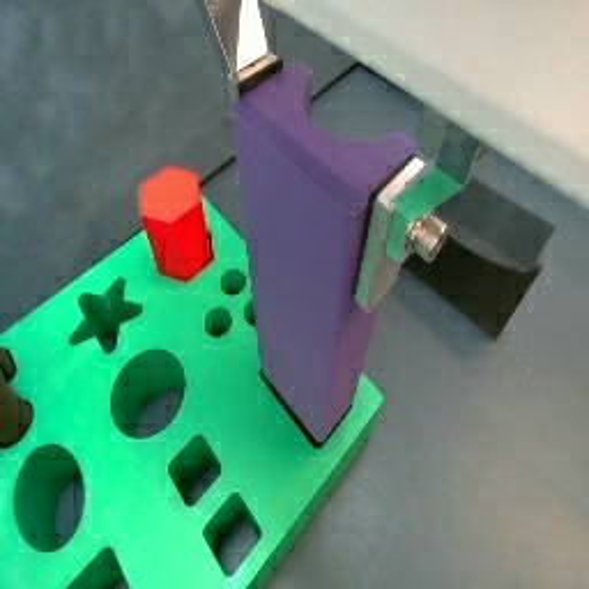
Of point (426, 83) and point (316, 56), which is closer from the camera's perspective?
point (426, 83)

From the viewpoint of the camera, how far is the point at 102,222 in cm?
37.1

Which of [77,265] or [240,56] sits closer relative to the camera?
[240,56]

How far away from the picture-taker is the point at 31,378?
0.26 m

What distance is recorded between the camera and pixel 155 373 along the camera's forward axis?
0.29 m

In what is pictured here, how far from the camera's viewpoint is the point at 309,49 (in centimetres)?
50.8

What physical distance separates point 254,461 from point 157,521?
0.06 m

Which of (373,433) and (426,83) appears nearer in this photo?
(426,83)

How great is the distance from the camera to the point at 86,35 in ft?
1.18

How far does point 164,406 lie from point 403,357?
0.694 feet

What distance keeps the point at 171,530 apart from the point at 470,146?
0.712 feet

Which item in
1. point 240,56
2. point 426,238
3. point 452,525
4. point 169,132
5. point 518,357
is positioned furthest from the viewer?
point 169,132

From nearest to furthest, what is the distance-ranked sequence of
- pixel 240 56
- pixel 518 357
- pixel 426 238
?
pixel 426 238 → pixel 240 56 → pixel 518 357

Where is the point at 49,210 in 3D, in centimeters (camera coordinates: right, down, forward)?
(-23.1, -6.3, 34.6)

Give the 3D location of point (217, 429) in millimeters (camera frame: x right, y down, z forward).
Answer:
(-48, 67, 244)

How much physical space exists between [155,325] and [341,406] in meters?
0.16

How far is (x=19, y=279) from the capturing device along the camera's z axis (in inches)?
13.11

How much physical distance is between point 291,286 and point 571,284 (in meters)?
0.36

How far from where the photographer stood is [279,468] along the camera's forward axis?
9.15 inches

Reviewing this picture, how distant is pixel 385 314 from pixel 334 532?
6.24 inches

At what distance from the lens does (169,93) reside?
404mm

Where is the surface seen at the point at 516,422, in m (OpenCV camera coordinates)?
(0.191, 0.078, 0.298)

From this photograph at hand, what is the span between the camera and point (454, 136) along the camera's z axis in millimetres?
89
